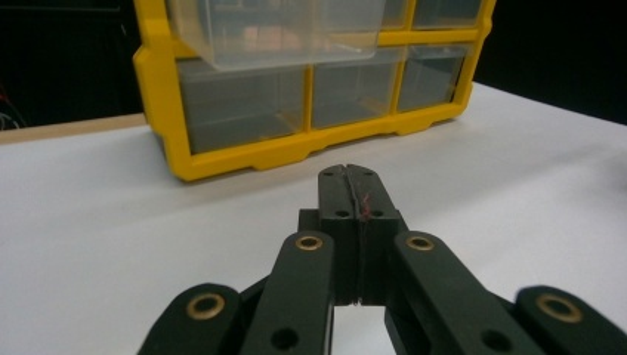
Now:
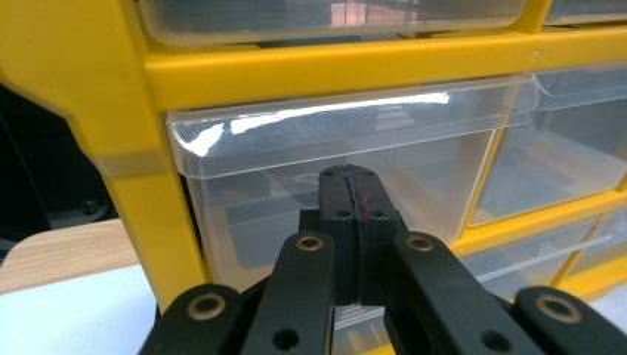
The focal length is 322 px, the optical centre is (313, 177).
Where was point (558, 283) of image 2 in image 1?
[395, 111]
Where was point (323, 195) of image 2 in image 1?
on the gripper
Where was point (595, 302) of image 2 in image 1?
[423, 132]
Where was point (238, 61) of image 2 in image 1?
out of view
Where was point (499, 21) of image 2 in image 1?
out of view
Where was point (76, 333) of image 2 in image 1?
[47, 162]
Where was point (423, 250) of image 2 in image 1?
on the gripper
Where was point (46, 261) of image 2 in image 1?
[1, 140]
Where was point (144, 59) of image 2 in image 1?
out of view
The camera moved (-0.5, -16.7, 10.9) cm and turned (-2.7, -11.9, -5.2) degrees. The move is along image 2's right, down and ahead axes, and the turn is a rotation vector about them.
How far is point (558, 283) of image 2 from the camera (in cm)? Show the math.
Same point in image 1: (395, 111)
Lens distortion: small
Corrected for the turn = (395, 111) rotated by (2.7, 11.9, 5.2) degrees = (480, 101)
Disparity in y = 101 - 283 = -182 px
Pixels from centre = 101 - 177 = -76 px
Depth = (focal length × move down - pixels from centre × move ahead) / disparity = (322 × (-16.7) - (-76) × 10.9) / (-182) = (-5377.4 - (-828.4)) / (-182) = -4549 / (-182) = 25.0 cm
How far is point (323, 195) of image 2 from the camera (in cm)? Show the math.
Same point in image 1: it moves with the camera, so can't triangulate
Estimated depth ≈ 9.4 cm
